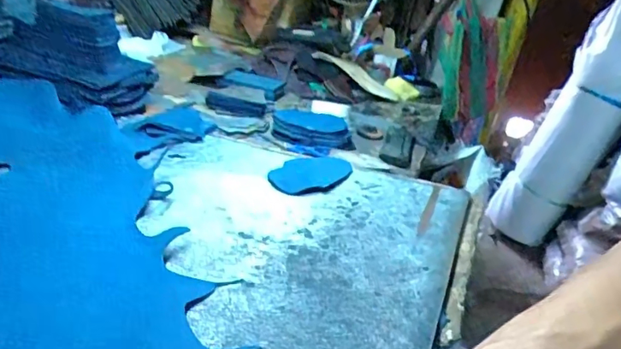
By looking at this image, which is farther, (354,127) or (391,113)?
(391,113)

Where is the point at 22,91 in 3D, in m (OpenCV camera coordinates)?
(-0.489, -0.140, 0.871)

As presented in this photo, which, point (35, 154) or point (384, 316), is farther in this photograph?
point (35, 154)

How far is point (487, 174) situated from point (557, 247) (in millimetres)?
1141

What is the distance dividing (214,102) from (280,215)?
425 mm

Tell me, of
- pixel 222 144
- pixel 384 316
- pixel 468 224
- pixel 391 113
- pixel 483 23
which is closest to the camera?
pixel 384 316

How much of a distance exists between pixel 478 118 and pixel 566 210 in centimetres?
118.6

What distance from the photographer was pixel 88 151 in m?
0.764

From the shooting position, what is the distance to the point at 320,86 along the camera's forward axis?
1303 millimetres

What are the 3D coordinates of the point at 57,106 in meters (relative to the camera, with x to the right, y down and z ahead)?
(-0.423, -0.114, 0.858)

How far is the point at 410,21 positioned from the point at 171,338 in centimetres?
155.1

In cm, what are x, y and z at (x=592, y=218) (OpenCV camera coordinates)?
(109.8, 17.2, 199.6)

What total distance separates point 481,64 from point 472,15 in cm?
15.8

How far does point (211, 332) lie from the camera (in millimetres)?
485

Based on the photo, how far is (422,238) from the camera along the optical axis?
25.69 inches

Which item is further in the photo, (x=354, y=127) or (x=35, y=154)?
(x=354, y=127)

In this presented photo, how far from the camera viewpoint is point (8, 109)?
829mm

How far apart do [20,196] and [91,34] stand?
335 millimetres

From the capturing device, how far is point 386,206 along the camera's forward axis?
2.361ft

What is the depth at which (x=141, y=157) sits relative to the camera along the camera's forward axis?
777 millimetres

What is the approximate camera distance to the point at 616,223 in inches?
75.96

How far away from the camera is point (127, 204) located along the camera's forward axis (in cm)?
65.9

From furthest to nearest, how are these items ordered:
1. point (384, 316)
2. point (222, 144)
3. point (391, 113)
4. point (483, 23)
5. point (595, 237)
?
point (595, 237) → point (483, 23) → point (391, 113) → point (222, 144) → point (384, 316)
